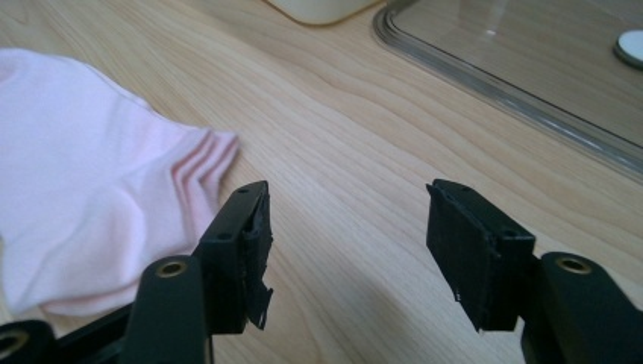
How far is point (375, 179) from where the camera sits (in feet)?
0.51

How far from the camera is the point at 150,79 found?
0.654 ft

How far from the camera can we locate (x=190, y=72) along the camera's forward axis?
203mm

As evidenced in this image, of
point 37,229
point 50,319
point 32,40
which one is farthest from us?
point 32,40

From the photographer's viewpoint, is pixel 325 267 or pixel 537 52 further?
pixel 537 52

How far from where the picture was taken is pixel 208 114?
0.18 m

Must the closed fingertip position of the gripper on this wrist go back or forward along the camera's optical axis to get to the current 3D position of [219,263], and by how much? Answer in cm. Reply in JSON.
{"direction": "back", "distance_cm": 4.4}

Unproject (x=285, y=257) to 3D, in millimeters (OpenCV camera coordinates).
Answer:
(-14, 31, 136)

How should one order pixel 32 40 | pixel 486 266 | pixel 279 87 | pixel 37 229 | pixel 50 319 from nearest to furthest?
pixel 486 266
pixel 50 319
pixel 37 229
pixel 279 87
pixel 32 40

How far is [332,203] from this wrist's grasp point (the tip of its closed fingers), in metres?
0.04

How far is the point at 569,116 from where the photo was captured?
178 mm

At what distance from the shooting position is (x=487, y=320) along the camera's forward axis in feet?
0.24

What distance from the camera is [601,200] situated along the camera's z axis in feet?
0.49

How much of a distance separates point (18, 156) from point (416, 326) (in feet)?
0.66

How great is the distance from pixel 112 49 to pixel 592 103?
29.5cm

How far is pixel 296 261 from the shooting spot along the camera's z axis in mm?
134

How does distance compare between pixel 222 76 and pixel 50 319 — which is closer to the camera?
pixel 50 319

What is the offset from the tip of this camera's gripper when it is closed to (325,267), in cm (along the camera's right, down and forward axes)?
(-0.7, 2.8, 2.1)

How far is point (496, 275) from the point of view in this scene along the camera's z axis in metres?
0.07

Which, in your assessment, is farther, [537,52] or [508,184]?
[537,52]

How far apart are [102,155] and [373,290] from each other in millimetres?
146

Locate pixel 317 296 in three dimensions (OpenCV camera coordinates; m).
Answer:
(-0.001, 0.044, 0.127)

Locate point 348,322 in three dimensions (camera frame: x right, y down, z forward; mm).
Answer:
(10, 52, 121)

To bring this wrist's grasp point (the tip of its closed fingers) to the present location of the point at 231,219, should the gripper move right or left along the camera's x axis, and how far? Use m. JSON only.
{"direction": "left", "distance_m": 0.030}

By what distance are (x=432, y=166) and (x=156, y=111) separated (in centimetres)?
15.2

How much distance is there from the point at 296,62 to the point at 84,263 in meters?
0.15

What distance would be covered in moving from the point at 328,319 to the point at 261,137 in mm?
96
